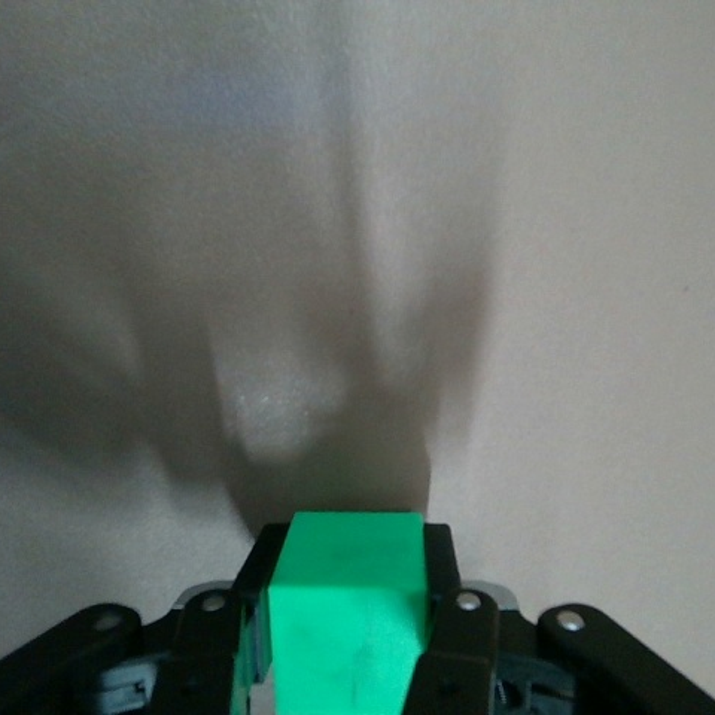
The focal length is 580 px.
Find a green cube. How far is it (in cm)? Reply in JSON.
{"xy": [346, 611], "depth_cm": 12.4}
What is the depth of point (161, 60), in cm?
11.5
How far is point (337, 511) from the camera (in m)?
0.160
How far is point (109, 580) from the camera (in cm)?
15.7
